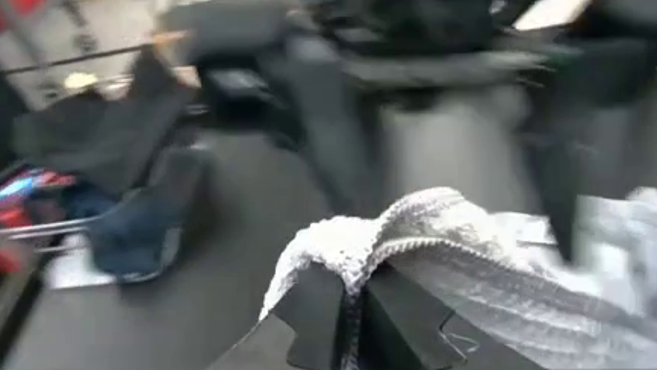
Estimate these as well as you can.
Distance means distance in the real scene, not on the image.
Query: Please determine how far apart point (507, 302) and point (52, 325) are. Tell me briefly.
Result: Close to 47.9cm.
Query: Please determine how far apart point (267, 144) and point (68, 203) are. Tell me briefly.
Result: Close to 23.6cm.
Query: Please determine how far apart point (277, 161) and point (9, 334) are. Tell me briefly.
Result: Close to 33.4cm.
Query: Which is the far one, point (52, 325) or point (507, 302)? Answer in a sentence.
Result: Point (52, 325) is farther.
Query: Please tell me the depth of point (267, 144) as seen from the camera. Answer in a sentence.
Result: I'd estimate 61.2cm.
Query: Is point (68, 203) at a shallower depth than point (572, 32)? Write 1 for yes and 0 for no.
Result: 0
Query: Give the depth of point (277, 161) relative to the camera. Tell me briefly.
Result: 58.6cm, roughly.
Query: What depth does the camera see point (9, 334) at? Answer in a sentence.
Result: Point (9, 334) sits about 47.2cm away.
